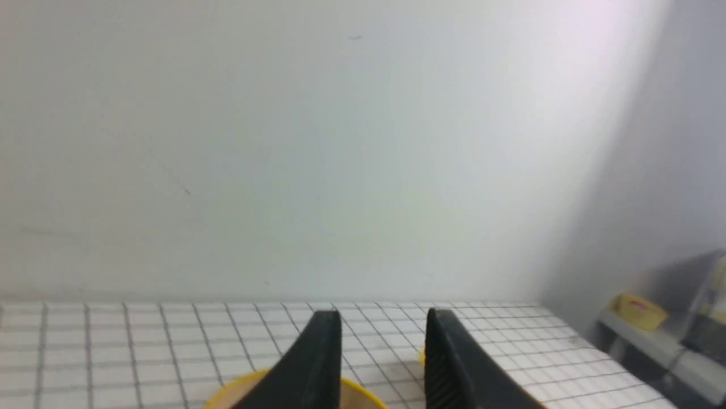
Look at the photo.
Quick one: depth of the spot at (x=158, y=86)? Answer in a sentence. The distance from the camera to the spot at (x=158, y=86) is 0.515 metres.
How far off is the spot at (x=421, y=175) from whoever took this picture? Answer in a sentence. In this image, the depth of the spot at (x=421, y=175) is roughly 0.715 metres.
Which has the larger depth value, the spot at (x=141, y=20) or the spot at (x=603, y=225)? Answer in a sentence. Given the spot at (x=141, y=20) and the spot at (x=603, y=225), the farther one from the lens is the spot at (x=603, y=225).
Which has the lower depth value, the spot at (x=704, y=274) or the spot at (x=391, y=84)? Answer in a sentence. In the comparison between the spot at (x=704, y=274) and the spot at (x=391, y=84), the closer to the camera is the spot at (x=391, y=84).
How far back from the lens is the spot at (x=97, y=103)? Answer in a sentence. In camera coordinates, the spot at (x=97, y=103) has a depth of 0.508 metres.
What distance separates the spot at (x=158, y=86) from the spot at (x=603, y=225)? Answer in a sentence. The 3D distance between the spot at (x=158, y=86) and the spot at (x=603, y=225) comes to 0.772 metres.
